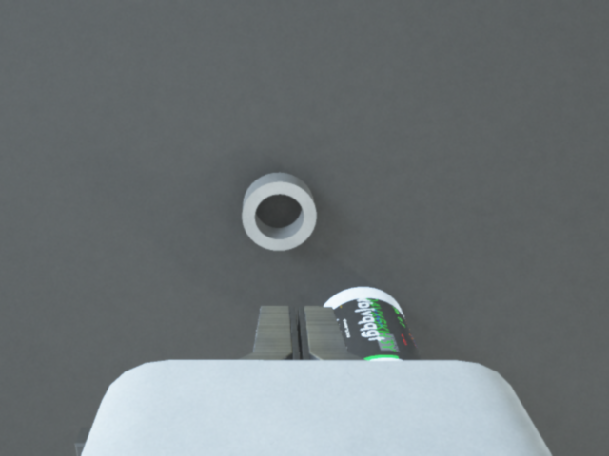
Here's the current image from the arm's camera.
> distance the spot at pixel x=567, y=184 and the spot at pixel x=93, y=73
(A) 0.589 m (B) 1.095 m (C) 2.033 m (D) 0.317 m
(D) 0.317 m
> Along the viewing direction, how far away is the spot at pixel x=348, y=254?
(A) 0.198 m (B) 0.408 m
(B) 0.408 m
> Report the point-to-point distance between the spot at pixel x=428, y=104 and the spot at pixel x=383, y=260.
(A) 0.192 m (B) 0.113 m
(B) 0.113 m
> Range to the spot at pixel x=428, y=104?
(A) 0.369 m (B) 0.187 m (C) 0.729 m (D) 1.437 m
(A) 0.369 m
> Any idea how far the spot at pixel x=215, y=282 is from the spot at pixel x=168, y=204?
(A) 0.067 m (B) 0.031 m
(A) 0.067 m
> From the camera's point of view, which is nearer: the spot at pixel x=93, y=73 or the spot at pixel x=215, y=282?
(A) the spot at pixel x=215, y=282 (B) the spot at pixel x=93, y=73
(B) the spot at pixel x=93, y=73
